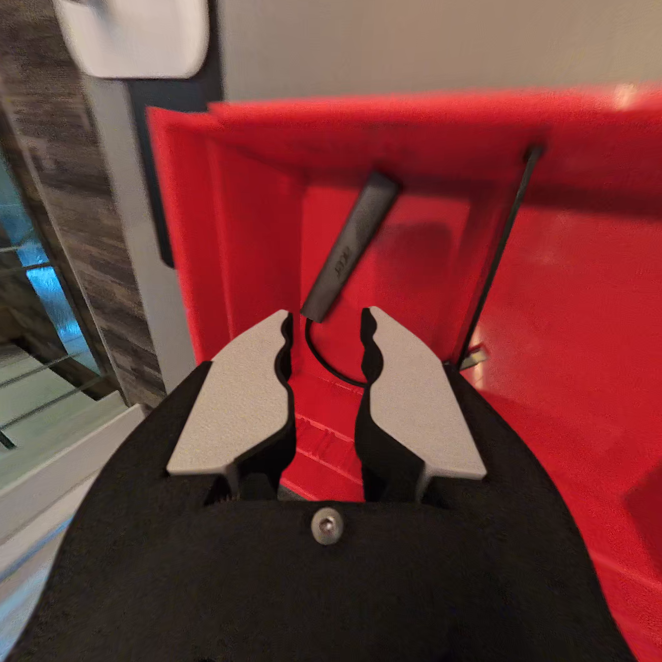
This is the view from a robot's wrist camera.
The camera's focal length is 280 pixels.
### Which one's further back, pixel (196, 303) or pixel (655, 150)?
Pixel (196, 303).

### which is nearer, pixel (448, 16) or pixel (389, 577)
Pixel (389, 577).

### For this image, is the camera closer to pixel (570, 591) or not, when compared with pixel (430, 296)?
Yep.

